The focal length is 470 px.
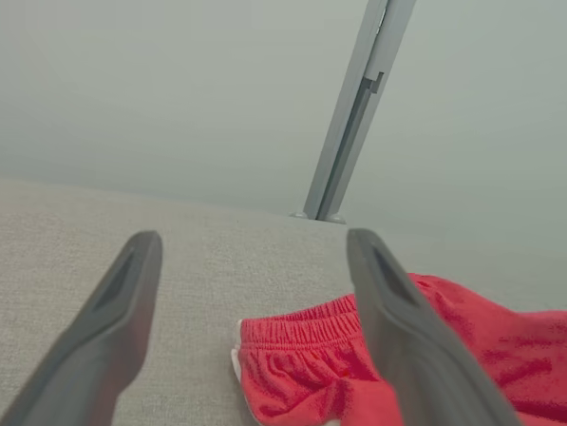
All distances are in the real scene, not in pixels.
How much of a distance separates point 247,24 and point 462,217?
0.523 meters

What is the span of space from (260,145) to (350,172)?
165mm

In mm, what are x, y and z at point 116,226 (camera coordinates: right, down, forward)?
(-140, 12, 389)

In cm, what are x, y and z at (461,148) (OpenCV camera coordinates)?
(30.2, -11.0, 80.8)

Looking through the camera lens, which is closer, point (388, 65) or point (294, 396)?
point (294, 396)

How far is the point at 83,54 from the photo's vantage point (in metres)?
0.597

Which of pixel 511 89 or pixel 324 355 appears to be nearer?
pixel 324 355

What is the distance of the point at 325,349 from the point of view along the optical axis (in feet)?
0.829

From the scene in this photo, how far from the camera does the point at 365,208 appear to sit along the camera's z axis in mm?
828

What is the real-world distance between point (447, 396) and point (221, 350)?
23.7 centimetres

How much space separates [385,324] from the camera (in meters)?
0.083

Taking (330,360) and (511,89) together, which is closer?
(330,360)

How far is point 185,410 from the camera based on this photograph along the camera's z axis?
24.8cm

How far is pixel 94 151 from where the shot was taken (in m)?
0.664

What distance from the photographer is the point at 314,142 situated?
29.19 inches

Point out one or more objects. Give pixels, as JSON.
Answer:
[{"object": "shorts", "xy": [557, 369]}]

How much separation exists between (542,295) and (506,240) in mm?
467

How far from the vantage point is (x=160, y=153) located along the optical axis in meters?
0.690
